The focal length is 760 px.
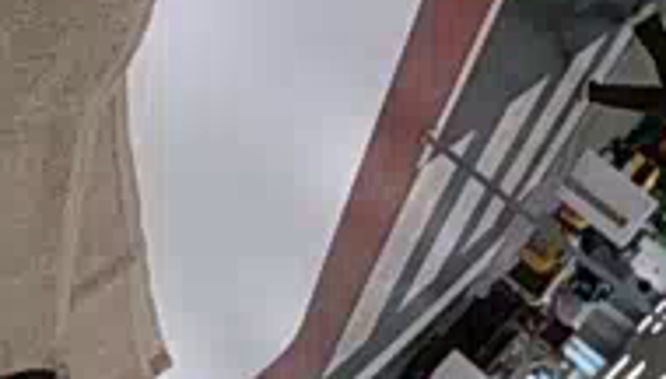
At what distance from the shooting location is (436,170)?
14.534 ft

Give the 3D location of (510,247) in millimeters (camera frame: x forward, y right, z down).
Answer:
(8665, 2038, 662)

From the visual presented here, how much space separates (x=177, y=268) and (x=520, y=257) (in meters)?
8.992

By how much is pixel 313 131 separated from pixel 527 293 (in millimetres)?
8965

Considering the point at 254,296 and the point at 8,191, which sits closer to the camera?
the point at 8,191

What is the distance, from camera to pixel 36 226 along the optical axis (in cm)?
39.5

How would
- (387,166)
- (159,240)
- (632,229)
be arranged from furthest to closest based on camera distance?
(632,229) > (387,166) > (159,240)

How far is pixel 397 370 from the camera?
8.275m

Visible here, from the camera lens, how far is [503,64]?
4.097 meters

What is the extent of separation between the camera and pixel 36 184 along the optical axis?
376mm

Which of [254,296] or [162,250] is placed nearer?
[162,250]

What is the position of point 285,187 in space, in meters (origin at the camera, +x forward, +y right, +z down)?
(0.624, -0.038, -0.002)

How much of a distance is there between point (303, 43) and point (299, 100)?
5.6 cm

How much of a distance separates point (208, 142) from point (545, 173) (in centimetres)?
726.3

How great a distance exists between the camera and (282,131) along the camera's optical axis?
55.6cm

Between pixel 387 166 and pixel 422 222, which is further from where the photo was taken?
pixel 422 222

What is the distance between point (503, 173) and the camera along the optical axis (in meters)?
5.888

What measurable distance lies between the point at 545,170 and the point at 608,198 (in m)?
0.781

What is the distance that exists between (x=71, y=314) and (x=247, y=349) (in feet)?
1.167

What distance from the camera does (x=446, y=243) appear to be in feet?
19.389

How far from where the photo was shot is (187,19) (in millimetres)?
394

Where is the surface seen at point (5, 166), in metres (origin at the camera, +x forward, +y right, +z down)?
(0.353, -0.149, -0.011)

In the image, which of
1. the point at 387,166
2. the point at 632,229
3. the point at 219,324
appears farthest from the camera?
the point at 632,229
